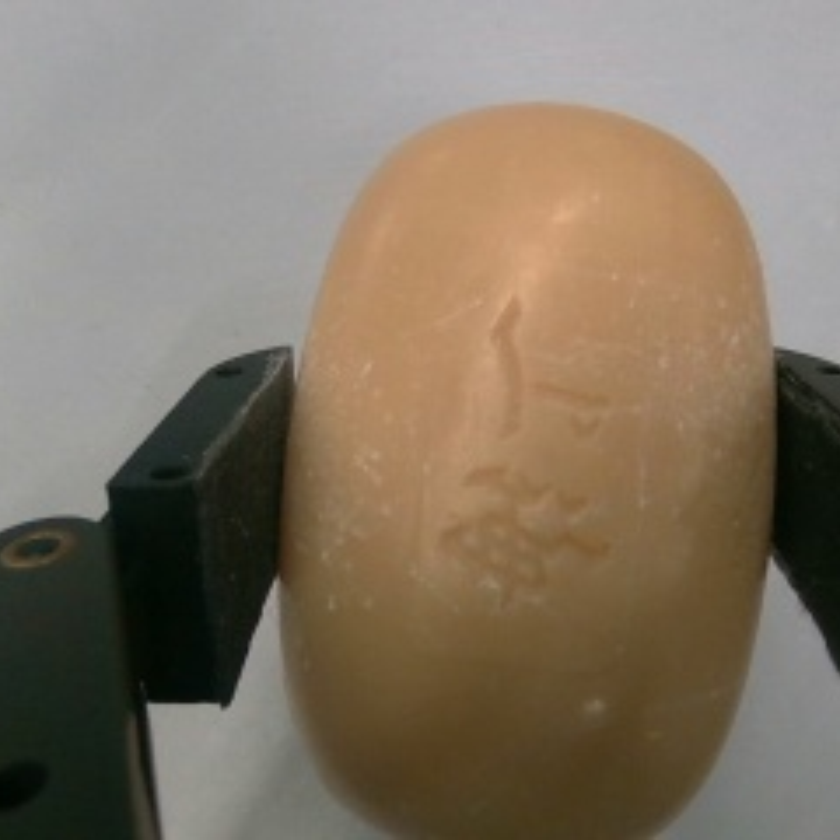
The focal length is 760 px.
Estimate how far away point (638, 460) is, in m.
0.08
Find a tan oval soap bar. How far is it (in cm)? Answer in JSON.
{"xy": [526, 530], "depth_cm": 7.9}
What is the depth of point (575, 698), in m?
0.08
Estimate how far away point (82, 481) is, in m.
0.14
